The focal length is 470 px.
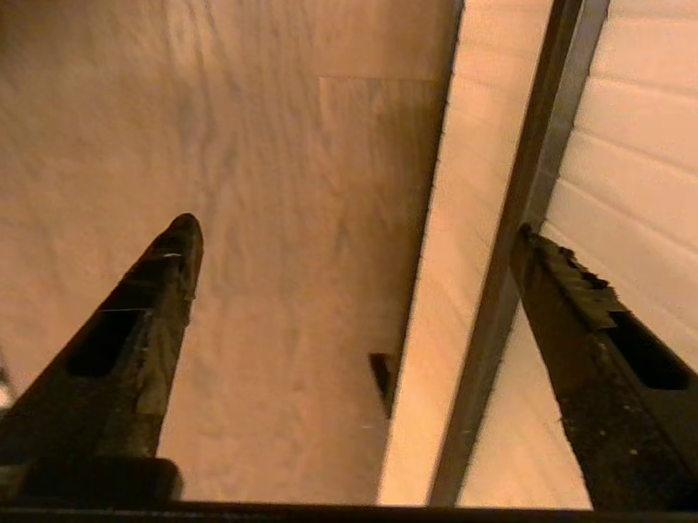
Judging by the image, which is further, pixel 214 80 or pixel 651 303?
pixel 214 80

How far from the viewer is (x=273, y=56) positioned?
401 mm

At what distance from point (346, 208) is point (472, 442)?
0.27 meters

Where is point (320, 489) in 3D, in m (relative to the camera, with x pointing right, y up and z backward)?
(-0.045, -0.349, -0.706)

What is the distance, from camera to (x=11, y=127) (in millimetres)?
389

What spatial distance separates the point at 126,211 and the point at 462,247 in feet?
1.06

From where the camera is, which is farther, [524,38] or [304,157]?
[304,157]

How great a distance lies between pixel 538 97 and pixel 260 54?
0.903 ft

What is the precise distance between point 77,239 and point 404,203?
335 millimetres

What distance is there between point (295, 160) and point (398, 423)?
27.6cm

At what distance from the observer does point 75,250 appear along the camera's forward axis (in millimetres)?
453

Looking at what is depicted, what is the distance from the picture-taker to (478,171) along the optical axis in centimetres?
29.6

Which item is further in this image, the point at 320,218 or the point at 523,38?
the point at 320,218

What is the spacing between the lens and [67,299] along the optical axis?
0.48m

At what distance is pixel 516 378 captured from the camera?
24.2cm

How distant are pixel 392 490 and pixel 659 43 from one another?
45.7cm

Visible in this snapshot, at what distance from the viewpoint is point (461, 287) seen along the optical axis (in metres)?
0.32

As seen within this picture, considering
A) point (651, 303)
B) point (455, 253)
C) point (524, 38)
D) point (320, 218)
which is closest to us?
point (651, 303)

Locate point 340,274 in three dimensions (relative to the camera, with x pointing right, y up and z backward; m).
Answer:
(-0.011, -0.015, -0.522)

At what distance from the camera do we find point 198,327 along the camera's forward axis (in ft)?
1.72

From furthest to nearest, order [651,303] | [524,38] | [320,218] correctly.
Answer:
[320,218]
[524,38]
[651,303]

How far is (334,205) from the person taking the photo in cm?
48.0

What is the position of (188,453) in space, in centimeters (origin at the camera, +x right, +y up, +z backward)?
(-21.9, -26.3, -61.9)
